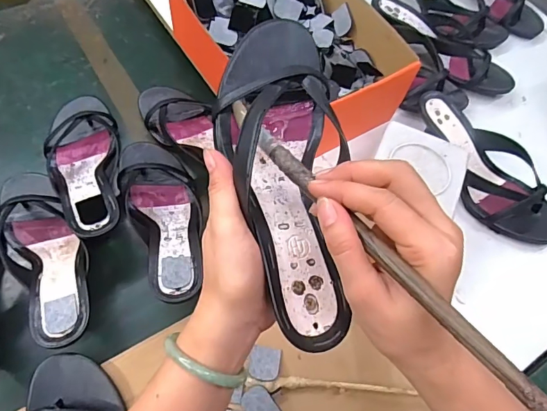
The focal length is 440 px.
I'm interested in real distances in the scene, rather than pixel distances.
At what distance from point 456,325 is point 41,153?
55.1 centimetres

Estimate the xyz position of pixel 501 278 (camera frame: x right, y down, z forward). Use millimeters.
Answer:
(280, 89, 538)

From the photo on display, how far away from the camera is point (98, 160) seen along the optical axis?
0.577 metres

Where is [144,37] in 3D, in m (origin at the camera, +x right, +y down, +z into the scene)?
(-0.215, -0.279, 0.729)

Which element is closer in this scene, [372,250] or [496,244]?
[372,250]

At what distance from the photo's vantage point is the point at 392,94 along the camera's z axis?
563 mm

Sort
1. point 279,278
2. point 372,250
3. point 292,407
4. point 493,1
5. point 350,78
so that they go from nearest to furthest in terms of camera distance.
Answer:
point 372,250
point 279,278
point 292,407
point 350,78
point 493,1

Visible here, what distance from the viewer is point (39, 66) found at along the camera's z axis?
662mm

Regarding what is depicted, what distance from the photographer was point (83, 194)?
508 millimetres

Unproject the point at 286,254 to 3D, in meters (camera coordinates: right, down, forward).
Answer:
(0.008, 0.032, 0.289)

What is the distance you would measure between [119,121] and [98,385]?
36.0cm

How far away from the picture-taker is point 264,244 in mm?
281

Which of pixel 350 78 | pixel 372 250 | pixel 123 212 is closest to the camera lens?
pixel 372 250

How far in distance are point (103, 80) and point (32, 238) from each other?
10.47 inches

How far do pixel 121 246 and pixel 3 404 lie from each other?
200mm

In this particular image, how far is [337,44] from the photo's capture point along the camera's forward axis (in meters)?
0.604

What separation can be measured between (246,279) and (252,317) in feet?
0.094

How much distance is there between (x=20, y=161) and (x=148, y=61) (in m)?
0.248

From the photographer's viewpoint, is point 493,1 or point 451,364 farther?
point 493,1

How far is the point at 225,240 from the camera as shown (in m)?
0.271

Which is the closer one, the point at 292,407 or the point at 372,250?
the point at 372,250

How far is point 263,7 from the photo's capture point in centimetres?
61.0

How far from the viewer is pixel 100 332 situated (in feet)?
1.591
